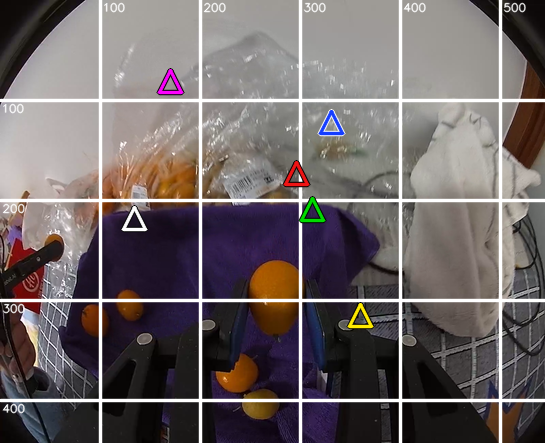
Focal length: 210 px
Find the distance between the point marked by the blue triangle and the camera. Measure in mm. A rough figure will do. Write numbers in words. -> two hundred ten millimetres
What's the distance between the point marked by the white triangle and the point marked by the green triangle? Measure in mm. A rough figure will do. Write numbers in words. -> two hundred nineteen millimetres
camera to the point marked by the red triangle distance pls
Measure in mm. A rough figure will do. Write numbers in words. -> two hundred ten millimetres
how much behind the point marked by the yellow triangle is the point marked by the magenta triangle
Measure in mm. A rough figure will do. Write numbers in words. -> thirty-four millimetres
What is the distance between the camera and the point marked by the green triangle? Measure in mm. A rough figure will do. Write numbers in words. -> one hundred eighty millimetres
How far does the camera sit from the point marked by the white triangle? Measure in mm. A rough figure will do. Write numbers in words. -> two hundred twenty-six millimetres
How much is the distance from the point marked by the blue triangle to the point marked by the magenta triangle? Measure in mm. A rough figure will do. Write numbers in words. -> two hundred ten millimetres
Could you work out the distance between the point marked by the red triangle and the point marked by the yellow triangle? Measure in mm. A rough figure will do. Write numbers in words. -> one hundred forty-nine millimetres
